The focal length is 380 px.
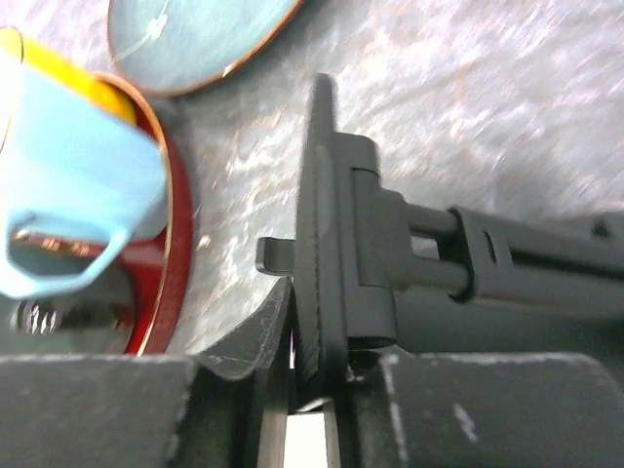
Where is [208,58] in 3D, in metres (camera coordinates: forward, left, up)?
(0.263, 0.071, 0.123)

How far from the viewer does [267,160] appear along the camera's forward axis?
0.235 meters

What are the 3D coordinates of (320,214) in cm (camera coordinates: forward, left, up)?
(8.2, -0.2, 0.4)

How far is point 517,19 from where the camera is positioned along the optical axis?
0.182 metres

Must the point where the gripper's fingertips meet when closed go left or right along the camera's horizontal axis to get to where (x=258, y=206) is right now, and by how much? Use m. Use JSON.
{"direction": "left", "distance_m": 0.029}

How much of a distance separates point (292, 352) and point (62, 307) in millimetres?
133

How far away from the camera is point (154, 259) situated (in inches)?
10.09

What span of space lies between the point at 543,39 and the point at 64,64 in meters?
0.282

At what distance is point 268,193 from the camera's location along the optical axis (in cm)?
23.0

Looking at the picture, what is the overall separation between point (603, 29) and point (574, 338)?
0.134m

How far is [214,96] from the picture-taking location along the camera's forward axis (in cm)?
26.9

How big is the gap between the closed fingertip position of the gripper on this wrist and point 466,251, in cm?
7.1

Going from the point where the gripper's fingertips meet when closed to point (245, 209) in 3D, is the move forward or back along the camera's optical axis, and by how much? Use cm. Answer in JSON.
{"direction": "forward", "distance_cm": 8.7}

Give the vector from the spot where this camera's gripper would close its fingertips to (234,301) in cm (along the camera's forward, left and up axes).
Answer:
(7.6, 4.3, -1.9)

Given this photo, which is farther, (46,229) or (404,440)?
(46,229)

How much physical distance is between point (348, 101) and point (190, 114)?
125 mm

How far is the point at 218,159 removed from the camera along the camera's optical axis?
0.835 ft

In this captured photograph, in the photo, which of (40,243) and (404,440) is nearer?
(404,440)

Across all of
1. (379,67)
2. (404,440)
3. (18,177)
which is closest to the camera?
(404,440)

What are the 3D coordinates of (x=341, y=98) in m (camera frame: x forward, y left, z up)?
(0.220, -0.018, 0.078)

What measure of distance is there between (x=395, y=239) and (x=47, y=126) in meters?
0.165

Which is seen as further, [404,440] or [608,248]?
[608,248]

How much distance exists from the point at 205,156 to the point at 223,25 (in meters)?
0.095

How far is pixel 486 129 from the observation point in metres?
0.179

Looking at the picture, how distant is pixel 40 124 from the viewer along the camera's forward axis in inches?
6.48

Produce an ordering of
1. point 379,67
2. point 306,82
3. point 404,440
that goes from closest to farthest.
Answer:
point 404,440
point 379,67
point 306,82

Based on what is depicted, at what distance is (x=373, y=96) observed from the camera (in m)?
0.210
